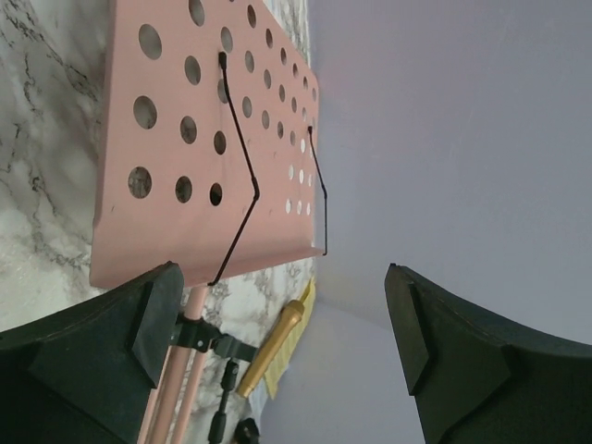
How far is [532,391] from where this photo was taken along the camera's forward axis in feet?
0.186

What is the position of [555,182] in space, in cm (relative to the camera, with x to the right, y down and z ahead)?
(36.6, -6.3, 51.2)

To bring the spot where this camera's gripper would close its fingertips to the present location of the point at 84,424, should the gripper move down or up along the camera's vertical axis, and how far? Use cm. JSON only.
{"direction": "down", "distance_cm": 2.6}

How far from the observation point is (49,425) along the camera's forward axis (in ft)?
0.233

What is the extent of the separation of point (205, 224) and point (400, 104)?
37.0 centimetres

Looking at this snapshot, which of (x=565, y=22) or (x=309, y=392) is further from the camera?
(x=309, y=392)

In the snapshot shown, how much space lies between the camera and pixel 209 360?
546mm

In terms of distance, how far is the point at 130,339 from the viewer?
10.3 cm

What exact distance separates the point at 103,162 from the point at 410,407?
105.2 centimetres

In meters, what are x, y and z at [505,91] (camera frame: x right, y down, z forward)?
(0.258, -0.169, 0.449)

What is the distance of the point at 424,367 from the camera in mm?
104

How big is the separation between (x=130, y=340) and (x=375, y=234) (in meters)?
0.719

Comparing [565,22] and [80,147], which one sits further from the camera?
[565,22]

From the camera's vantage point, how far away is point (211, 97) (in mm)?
284

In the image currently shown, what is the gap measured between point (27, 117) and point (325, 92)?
0.441 meters

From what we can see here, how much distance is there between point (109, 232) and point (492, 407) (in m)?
0.199

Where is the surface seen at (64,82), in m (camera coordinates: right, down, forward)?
(-0.140, -0.086, 0.214)

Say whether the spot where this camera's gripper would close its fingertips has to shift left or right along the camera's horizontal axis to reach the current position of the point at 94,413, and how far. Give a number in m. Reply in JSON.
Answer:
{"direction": "left", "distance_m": 0.041}

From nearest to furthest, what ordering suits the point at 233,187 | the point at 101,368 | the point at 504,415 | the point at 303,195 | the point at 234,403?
the point at 504,415, the point at 101,368, the point at 233,187, the point at 303,195, the point at 234,403

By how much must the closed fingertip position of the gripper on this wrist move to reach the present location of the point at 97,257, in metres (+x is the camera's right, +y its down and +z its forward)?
(-0.103, -0.002, 0.047)

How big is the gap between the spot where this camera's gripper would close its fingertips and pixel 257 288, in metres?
0.497

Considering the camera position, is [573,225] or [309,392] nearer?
[573,225]

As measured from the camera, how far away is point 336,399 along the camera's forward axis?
1020 mm

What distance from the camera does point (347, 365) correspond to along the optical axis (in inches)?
42.22

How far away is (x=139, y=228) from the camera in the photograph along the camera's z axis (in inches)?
8.82

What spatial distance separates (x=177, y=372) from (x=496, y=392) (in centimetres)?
40.0

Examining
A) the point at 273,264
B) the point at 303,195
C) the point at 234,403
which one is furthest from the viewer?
the point at 234,403
